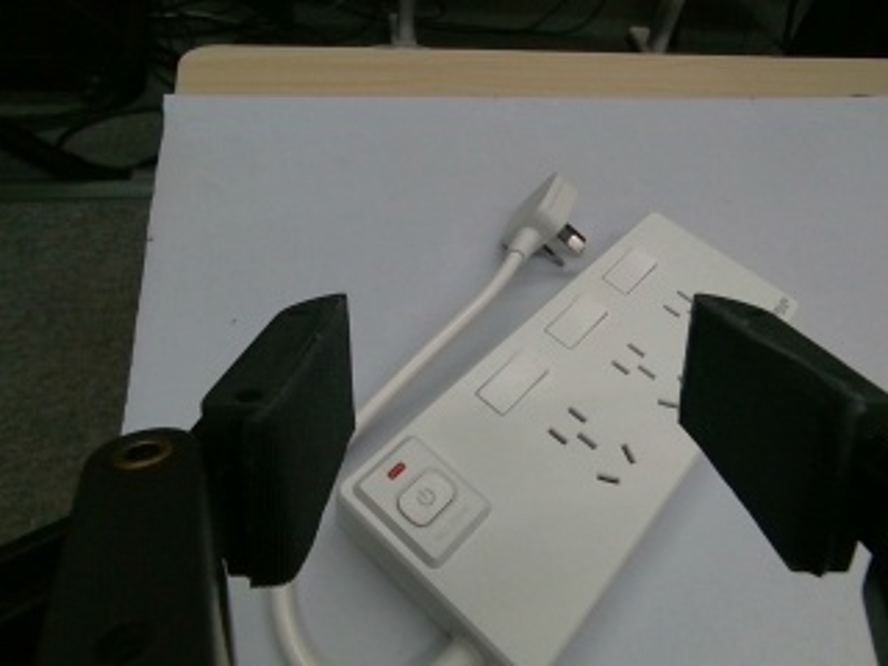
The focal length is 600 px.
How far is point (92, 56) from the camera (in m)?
1.320
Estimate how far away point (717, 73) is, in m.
0.505
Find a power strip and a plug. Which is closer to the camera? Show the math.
Power strip: at (503, 506), depth ~ 20.2 cm
Plug: at (539, 231), depth ~ 28.9 cm
Compare the depths: 20.2 < 28.9
Closer: power strip
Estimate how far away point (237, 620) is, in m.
0.192
